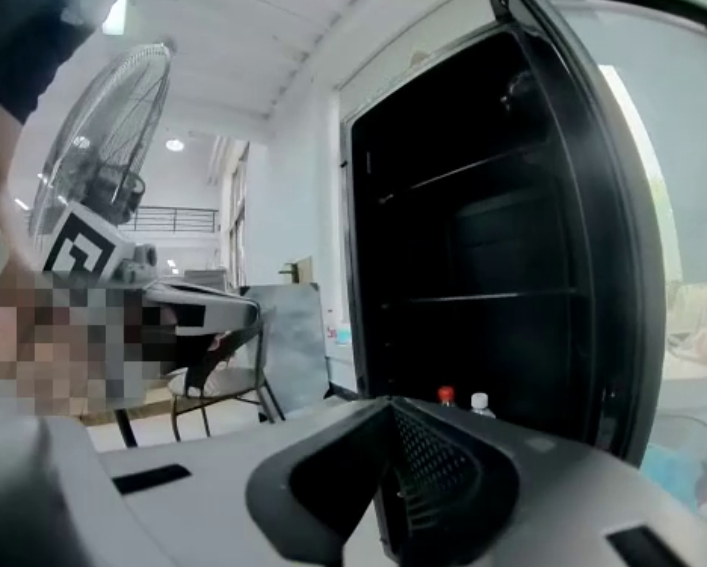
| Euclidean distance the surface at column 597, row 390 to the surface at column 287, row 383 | 62 inches. |
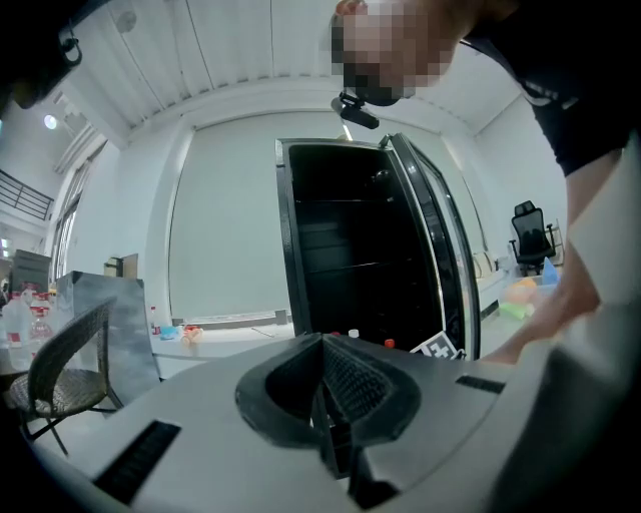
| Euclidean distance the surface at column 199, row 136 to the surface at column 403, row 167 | 86 inches. |
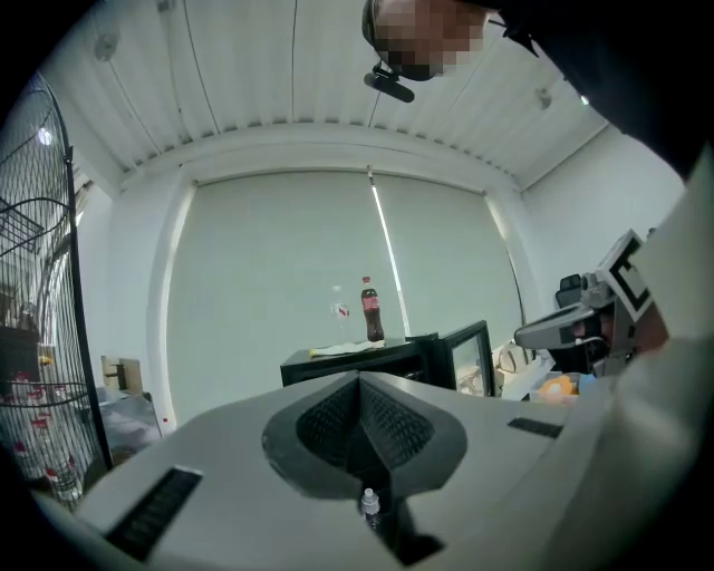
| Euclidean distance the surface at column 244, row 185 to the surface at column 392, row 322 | 72 inches. |
